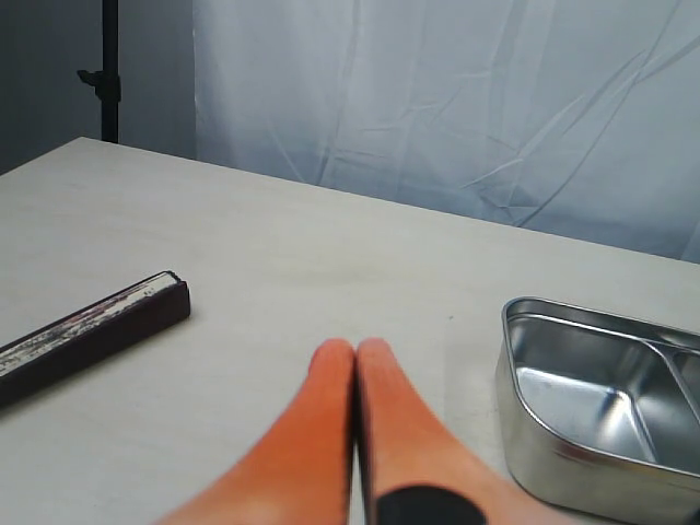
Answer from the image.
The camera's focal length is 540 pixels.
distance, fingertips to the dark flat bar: 306 mm.
